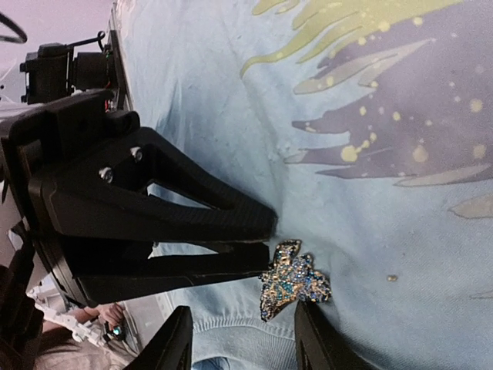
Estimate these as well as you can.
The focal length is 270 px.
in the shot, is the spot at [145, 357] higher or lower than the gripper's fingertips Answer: In the shot, the spot at [145, 357] appears lower than the gripper's fingertips.
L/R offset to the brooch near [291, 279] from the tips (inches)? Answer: It comes to 0.7 in to the right.
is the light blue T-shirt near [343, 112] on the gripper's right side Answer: Yes.
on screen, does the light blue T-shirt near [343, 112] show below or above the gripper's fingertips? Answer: In the photo, the light blue T-shirt near [343, 112] is above the gripper's fingertips.
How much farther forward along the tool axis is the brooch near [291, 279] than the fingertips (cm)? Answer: 0.7 cm ahead.
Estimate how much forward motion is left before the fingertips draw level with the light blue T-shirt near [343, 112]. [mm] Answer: Looks like 12 mm.
